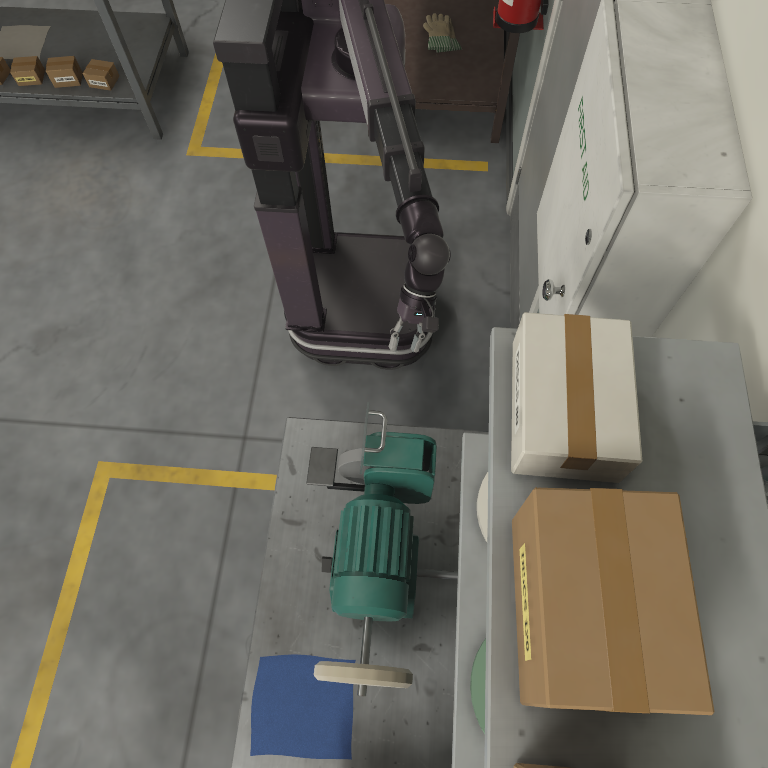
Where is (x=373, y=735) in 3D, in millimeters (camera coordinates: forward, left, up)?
(1261, 21, -689)

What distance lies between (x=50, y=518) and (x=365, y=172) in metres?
1.98

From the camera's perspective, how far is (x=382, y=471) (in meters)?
1.19

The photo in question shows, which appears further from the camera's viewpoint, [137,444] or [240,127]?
[137,444]

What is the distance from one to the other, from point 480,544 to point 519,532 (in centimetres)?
34.1

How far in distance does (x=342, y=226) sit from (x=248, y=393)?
89.3cm

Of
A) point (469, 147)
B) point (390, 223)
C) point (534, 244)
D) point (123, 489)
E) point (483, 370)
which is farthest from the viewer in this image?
point (469, 147)

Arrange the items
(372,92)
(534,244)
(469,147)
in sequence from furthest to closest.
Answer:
(469,147) > (534,244) > (372,92)

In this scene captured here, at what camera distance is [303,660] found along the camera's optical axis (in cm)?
131.9

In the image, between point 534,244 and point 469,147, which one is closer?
point 534,244

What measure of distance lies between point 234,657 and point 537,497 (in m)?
1.93

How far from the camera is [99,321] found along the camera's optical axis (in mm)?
2684

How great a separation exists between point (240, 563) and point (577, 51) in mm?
1909

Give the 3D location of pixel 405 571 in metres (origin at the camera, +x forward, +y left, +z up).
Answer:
(1.174, -0.039, -0.342)

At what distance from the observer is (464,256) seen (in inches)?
110.41

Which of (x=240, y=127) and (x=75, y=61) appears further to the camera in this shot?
(x=75, y=61)

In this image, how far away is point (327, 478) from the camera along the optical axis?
51.29 inches

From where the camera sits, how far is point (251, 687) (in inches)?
51.19

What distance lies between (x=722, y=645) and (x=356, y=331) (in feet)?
6.20

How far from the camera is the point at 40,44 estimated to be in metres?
3.10

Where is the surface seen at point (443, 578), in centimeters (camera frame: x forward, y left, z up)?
(133.9, -12.4, -40.5)

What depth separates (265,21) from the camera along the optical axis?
1.34 metres

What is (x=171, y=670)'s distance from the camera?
210.5cm
